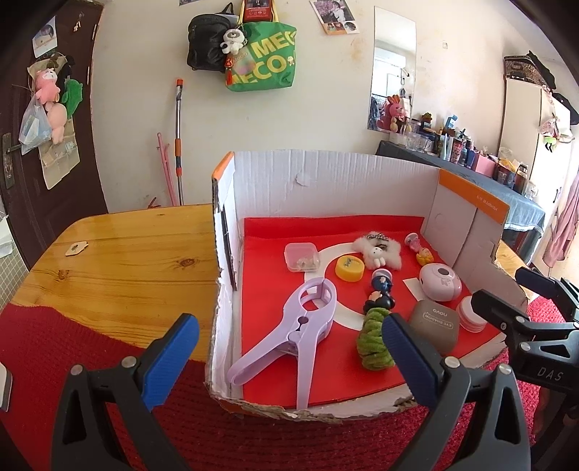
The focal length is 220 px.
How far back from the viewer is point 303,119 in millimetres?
1050

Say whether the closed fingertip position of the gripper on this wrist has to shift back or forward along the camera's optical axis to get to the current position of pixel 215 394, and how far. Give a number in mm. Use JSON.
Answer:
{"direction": "back", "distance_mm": 42}

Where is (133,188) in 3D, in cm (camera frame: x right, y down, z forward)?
(-101.7, -40.8, 114.2)

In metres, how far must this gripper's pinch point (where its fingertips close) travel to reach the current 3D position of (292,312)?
0.029

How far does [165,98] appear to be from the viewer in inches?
33.91

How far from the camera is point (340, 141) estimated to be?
1140 mm

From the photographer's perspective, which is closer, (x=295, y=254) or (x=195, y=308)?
(x=195, y=308)

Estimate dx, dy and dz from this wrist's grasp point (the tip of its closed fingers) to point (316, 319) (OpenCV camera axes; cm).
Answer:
(1.9, 1.3, 2.1)

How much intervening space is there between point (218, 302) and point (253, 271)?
9.7cm

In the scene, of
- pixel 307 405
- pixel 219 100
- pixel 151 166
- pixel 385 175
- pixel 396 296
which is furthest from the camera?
pixel 151 166

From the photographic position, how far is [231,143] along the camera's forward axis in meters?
1.090

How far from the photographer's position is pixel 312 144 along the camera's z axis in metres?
1.144

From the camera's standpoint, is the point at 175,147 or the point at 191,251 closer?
the point at 191,251

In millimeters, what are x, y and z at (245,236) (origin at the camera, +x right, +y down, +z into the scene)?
(-55, -18, 270)

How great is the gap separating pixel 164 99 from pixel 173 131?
21.2 cm

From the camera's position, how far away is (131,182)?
1.115m

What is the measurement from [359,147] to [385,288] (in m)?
1.219

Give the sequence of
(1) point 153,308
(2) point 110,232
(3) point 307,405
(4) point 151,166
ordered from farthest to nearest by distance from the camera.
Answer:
(4) point 151,166 > (2) point 110,232 > (1) point 153,308 > (3) point 307,405

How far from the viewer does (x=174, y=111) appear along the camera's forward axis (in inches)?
36.24

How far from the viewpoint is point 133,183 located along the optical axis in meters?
1.121

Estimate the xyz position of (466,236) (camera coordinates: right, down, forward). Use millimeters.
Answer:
(216, -19, 209)

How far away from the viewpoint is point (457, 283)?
17.9 centimetres

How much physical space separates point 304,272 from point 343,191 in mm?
113

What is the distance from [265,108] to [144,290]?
3.688 ft

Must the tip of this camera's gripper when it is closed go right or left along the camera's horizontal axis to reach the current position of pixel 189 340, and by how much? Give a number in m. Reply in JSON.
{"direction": "left", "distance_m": 0.047}

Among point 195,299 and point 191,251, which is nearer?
point 195,299

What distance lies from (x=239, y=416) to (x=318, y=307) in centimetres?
10.8
